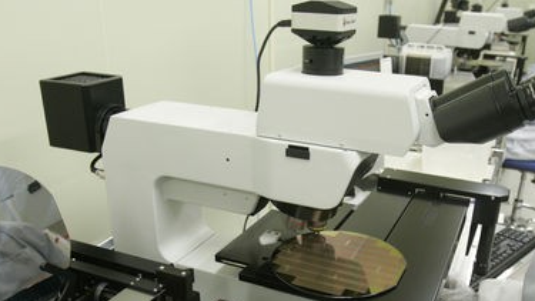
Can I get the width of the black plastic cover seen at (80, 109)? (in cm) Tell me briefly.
Around 12.4 cm, I'd say.
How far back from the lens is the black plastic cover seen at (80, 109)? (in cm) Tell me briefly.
96.8 cm from the camera.
